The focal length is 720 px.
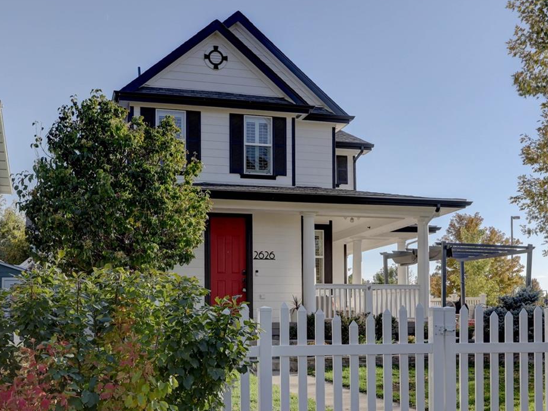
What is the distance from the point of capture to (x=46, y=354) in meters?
4.58

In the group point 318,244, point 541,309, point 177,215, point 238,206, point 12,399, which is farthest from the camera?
point 318,244

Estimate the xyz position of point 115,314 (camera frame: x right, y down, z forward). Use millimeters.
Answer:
(-1054, 724, 4856)

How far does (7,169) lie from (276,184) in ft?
51.4

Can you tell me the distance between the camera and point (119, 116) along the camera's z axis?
13.1m

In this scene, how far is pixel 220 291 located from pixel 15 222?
105 feet

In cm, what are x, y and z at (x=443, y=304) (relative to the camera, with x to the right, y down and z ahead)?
(334, 195, 1409)

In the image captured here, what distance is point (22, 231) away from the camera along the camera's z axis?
142ft

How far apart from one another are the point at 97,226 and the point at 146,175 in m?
1.19

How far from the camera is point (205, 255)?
54.7ft

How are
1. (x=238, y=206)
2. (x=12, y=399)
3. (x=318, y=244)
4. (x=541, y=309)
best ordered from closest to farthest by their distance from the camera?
(x=12, y=399), (x=541, y=309), (x=238, y=206), (x=318, y=244)

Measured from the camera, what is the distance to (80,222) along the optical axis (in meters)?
12.2

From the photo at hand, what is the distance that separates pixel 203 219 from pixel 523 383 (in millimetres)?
7970

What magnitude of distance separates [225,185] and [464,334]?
414 inches

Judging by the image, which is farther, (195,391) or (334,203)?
(334,203)

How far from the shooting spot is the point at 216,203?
15753 millimetres

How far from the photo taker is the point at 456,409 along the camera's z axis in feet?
21.4

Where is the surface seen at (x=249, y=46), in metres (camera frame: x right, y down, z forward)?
(-0.63, -4.15, 18.95)

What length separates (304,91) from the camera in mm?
19129

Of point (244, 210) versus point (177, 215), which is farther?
point (244, 210)

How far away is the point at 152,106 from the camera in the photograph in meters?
17.1

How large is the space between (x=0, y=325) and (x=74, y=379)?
0.62 m

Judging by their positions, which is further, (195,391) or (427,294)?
(427,294)
